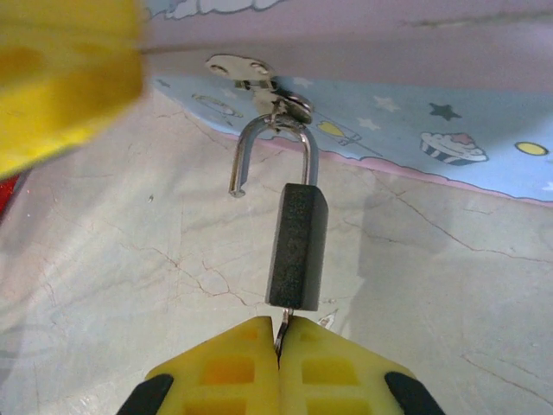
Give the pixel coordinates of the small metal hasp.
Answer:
(251, 71)

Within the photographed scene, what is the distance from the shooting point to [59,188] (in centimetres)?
29.5

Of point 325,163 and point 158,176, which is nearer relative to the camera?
point 325,163

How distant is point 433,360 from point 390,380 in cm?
5.0

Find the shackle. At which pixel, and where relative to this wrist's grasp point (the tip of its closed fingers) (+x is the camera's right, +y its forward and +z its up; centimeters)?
(275, 143), offset (0.0, 7.1, 6.7)

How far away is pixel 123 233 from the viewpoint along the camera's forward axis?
0.215 m

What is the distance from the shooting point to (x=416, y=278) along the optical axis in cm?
11.1

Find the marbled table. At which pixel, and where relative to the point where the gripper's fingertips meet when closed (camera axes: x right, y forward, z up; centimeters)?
(130, 259), offset (-8.7, 11.0, 0.5)

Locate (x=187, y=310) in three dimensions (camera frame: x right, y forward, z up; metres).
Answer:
(-0.041, 0.163, -0.049)

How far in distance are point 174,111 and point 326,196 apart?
0.138 metres

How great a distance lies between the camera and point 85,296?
0.712ft

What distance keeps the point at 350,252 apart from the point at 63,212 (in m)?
0.250

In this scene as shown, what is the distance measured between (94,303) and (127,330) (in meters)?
0.042

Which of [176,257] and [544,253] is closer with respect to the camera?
[544,253]

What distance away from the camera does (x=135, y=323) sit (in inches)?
7.13

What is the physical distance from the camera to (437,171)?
0.108m

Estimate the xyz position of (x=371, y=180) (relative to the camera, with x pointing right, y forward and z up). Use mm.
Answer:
(38, 131, 11)

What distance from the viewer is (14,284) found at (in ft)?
0.935

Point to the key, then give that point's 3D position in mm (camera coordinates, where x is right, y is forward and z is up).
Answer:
[282, 322], at (3, 86, -29)

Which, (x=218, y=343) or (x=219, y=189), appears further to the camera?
(x=219, y=189)

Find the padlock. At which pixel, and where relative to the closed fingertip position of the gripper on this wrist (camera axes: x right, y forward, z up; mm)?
(296,258), offset (4, -14, 24)

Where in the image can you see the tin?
(415, 112)

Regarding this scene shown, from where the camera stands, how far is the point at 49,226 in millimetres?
281
